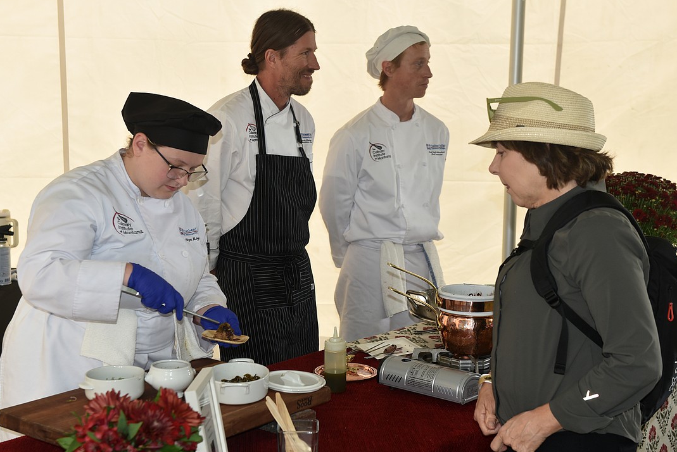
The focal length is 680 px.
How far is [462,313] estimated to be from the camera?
2091 millimetres

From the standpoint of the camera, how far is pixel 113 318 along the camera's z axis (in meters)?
1.83

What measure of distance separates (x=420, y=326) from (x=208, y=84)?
1912 mm

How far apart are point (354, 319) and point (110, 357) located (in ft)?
5.67

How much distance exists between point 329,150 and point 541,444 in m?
2.16

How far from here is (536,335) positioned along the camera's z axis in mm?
1529

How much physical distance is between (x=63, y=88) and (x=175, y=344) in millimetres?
2130

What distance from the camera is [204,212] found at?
8.92ft

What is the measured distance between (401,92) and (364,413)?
1.97 metres

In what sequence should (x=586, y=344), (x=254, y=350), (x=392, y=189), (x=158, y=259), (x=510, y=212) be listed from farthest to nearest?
1. (x=510, y=212)
2. (x=392, y=189)
3. (x=254, y=350)
4. (x=158, y=259)
5. (x=586, y=344)

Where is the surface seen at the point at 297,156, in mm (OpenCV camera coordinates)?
(-179, -301, 2967)

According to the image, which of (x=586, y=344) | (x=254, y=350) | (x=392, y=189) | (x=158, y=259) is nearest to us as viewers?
(x=586, y=344)

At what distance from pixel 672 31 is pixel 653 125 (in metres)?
0.54

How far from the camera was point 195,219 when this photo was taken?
219 cm

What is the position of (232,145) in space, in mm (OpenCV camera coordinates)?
(-426, -322, 2747)

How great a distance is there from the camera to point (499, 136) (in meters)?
1.63

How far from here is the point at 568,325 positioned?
149cm

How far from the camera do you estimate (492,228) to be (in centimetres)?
424

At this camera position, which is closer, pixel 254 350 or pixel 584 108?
pixel 584 108

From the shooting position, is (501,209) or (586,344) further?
(501,209)

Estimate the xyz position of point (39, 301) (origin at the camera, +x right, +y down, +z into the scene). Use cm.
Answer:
(-79, 20, 180)

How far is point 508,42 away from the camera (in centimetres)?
408

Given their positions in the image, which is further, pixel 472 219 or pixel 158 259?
pixel 472 219
